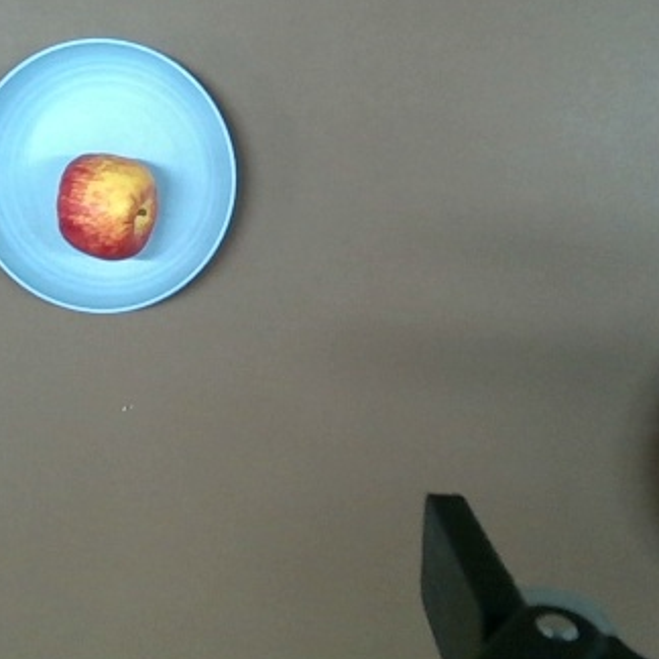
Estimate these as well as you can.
Operator: Describe the move, relative to the hand, that would put the fingertips at the apple at pixel 106,206. [metres] A rough figure will do.
Robot: left 0.08 meters, up 0.05 meters and forward 0.37 meters
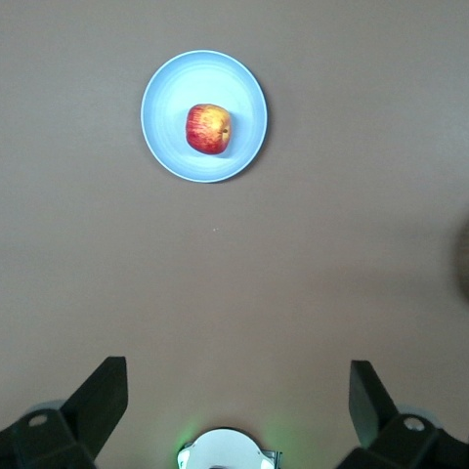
Operator: Describe the move, relative to the hand, that would put the fingertips at the apple. [metres] A rough figure will do.
Robot: left 0.07 meters, up 0.20 meters and forward 0.40 meters
